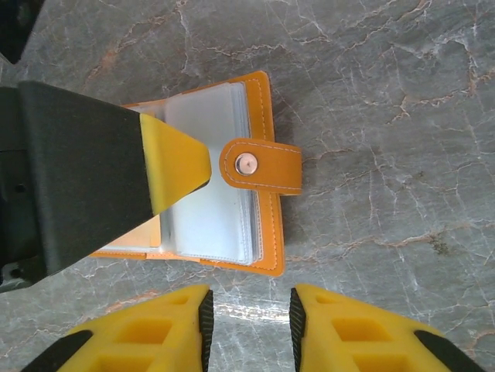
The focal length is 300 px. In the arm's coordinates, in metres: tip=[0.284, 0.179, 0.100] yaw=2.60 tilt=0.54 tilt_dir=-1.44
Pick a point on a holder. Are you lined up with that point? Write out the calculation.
Holder: pixel (267, 241)
Spot straight below the gripper: (303, 238)
Gap right in the picture ~ -0.015 m
Gap up in the picture ~ 0.003 m
Picture right, in the arm's axes = (cos(yaw), sin(yaw)) = (cos(2.60), sin(2.60)) = (-0.857, 0.516)
Picture up, in the arm's axes = (-sin(yaw), cos(yaw)) = (-0.516, -0.857)
Move = gap right * picture right + gap up * picture up = -0.015 * (-0.857, 0.516) + 0.003 * (-0.516, -0.857) = (0.011, -0.010) m
Target = tip + move = (0.284, 0.179) + (0.011, -0.010) = (0.295, 0.169) m
Distance to move = sqrt(0.011**2 + (-0.010)**2) = 0.015 m
Lined up (within 0.02 m)? 0.015 < 0.02, so yes
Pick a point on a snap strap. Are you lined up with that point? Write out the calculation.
Snap strap: pixel (263, 164)
Spot straight below the gripper: (303, 238)
Gap right in the picture ~ -0.010 m
Gap up in the picture ~ 0.042 m
Picture right, in the arm's axes = (cos(yaw), sin(yaw)) = (cos(2.60), sin(2.60)) = (-0.857, 0.516)
Picture up, in the arm's axes = (-sin(yaw), cos(yaw)) = (-0.516, -0.857)
Move = gap right * picture right + gap up * picture up = -0.010 * (-0.857, 0.516) + 0.042 * (-0.516, -0.857) = (-0.013, -0.041) m
Target = tip + move = (0.284, 0.179) + (-0.013, -0.041) = (0.271, 0.138) m
Distance to move = sqrt((-0.013)**2 + (-0.041)**2) = 0.043 m
Lined up (within 0.02 m)? 0.043 >= 0.02, so no
